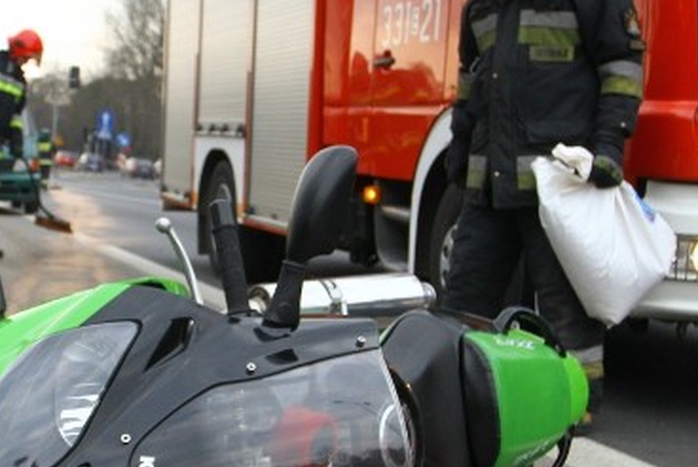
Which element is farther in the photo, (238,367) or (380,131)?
(380,131)

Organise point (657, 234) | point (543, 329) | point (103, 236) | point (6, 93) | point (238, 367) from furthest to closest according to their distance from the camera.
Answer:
point (103, 236) > point (6, 93) > point (657, 234) > point (543, 329) > point (238, 367)

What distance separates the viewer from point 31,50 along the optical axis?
11152 millimetres

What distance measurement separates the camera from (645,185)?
16.4 feet

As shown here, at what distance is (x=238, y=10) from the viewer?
947cm

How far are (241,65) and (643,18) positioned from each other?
476 centimetres

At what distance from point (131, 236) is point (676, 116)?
1063cm

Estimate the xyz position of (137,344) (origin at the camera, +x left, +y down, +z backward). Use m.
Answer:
(0.35, 0.18, -2.13)

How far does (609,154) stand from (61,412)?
3031mm

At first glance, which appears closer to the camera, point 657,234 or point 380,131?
point 657,234

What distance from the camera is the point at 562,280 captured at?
4.90 meters

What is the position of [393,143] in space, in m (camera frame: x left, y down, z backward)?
(-0.22, -0.46, -6.69)

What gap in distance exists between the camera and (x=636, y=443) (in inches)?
188

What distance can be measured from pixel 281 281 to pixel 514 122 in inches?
115

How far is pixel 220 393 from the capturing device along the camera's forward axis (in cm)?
205

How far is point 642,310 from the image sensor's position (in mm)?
4965

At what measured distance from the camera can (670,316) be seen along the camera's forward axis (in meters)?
4.94

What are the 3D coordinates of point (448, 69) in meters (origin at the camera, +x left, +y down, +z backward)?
(-0.46, -0.77, -6.20)

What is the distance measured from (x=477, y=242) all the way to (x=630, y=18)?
1.04 meters

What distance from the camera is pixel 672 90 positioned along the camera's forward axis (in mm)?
4861

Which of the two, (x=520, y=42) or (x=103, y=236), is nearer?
(x=520, y=42)

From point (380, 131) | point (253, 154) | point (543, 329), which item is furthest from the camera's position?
point (253, 154)

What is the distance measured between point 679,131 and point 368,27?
8.89 ft
